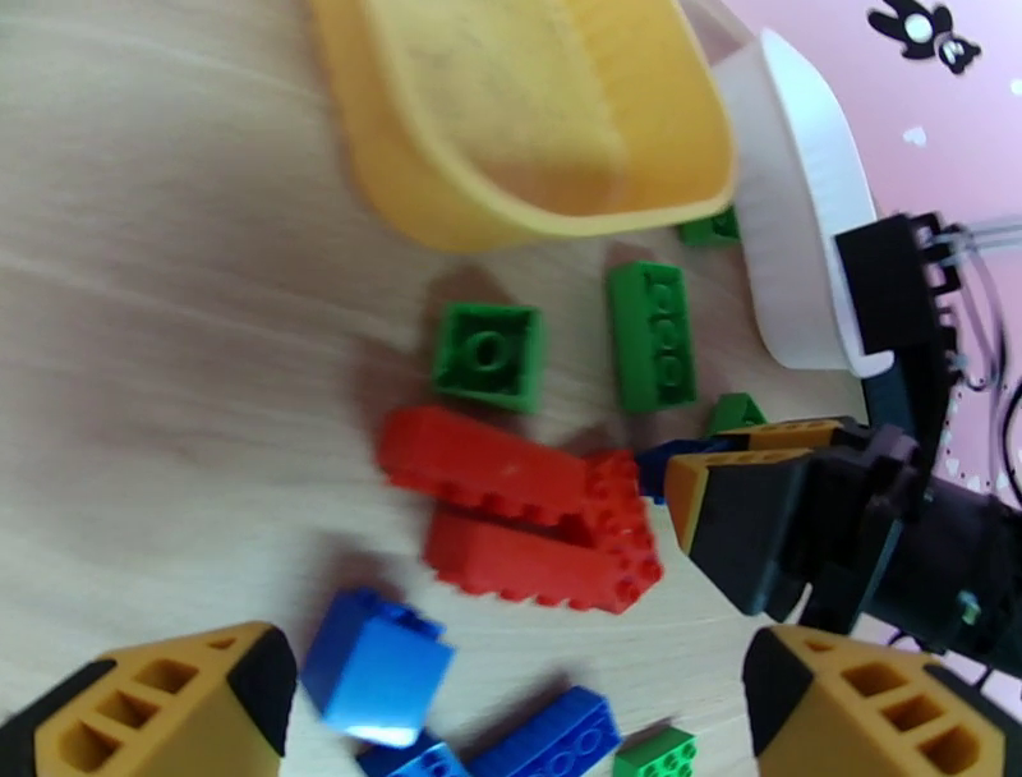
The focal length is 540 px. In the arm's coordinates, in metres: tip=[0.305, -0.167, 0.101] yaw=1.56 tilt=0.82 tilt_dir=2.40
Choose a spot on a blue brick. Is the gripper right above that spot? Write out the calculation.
Blue brick: pixel (378, 663)
Where the gripper would land: (354, 569)
Gap right in the image ~ -0.005 m (measured parallel to the ground, though from here the point appears right of the landing spot)
Gap up in the image ~ -0.022 m
Image right, in the arm's axes = (cos(yaw), sin(yaw)) = (cos(1.56), sin(1.56)) = (0.011, 1.000)
Image up, in the arm's axes = (-sin(yaw), cos(yaw)) = (-1.000, 0.011)
Move = gap right * image right + gap up * image up = -0.005 * (0.011, 1.000) + (-0.022) * (-1.000, 0.011) = (0.022, -0.005) m
Goal = tip + move = (0.305, -0.167) + (0.022, -0.005) = (0.327, -0.172) m
Distance to move = sqrt(0.022**2 + (-0.005)**2) = 0.023 m
Lined up (within 0.02 m)? 0.023 >= 0.02, so no
